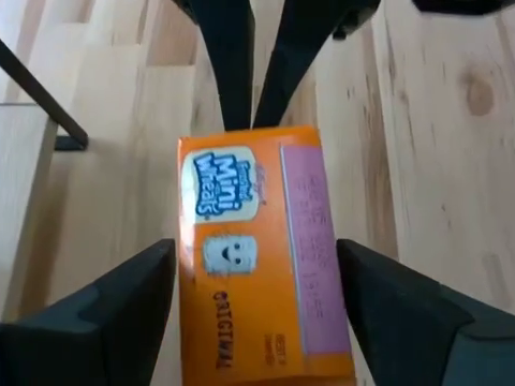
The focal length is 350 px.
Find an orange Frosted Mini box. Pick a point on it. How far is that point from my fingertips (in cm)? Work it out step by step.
Where the fingertips would meet: pixel (260, 257), depth: about 11.0 cm
Orange Frosted Mini box: pixel (263, 310), depth: about 8.9 cm
Ahead = object depth - fingertip depth = 8.9 - 11.0 = -2.1 cm
Right of the fingertips: about -0.1 cm
Down from the fingertips: about 1.0 cm
Straight-line distance = sqrt(ahead^2 + right^2 + down^2) = sqrt((-2.1)^2 + (-0.1)^2 + 1.0^2) = 2.3 cm
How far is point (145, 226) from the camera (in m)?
0.22
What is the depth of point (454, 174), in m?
0.22
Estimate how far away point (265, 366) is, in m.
0.09
